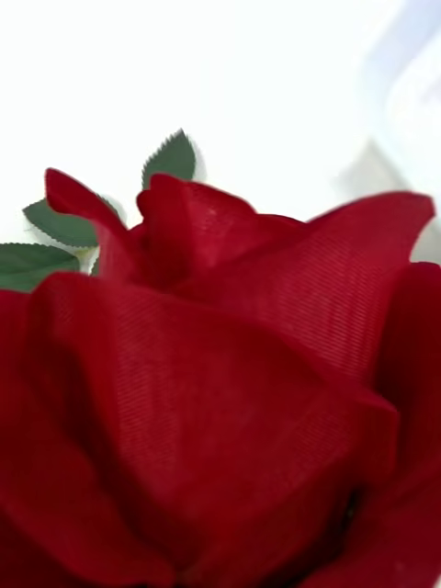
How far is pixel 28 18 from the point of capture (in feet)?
0.655

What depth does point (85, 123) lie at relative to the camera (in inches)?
8.03

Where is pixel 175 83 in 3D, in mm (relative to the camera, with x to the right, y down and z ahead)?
(-22, -118, 199)

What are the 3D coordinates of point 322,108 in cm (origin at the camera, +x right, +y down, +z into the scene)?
(5.8, -10.2, 19.7)

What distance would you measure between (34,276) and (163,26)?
0.157 meters

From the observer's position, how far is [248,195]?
0.667ft

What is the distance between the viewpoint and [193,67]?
19.8cm

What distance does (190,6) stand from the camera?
0.195 m

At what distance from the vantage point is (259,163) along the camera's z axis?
20.1cm

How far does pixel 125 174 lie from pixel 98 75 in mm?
56

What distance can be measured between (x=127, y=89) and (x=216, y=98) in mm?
50

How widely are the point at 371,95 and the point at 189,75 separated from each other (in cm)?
10.0

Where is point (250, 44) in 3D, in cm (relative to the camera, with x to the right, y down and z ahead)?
(1.9, -13.7, 19.5)

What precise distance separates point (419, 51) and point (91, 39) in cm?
17.9

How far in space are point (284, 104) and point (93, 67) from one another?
4.29 inches

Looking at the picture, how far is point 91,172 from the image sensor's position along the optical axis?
20.6 centimetres

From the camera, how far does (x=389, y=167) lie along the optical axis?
0.198 m

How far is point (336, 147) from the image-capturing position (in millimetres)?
198
